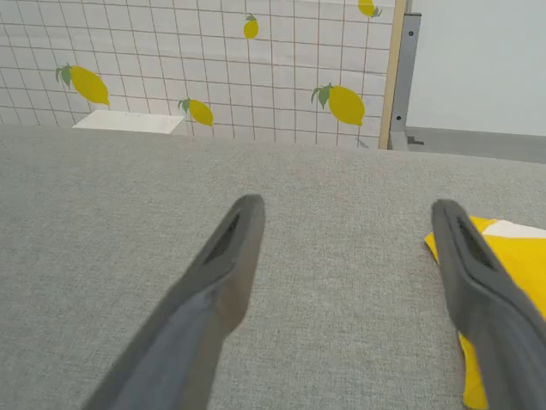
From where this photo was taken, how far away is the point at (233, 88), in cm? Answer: ~94.9 cm
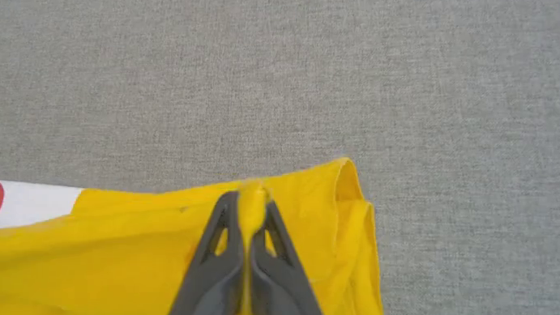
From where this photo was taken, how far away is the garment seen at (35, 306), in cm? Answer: ~17.8 cm
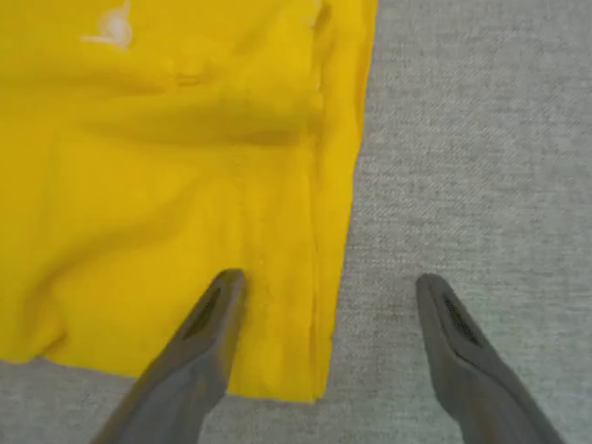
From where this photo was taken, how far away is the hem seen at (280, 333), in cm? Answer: ~9.9 cm
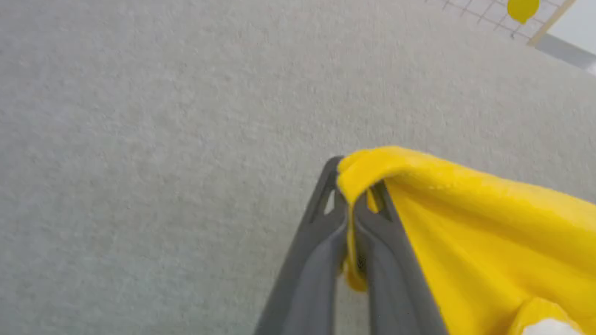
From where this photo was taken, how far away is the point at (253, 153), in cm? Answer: ~21.6 cm
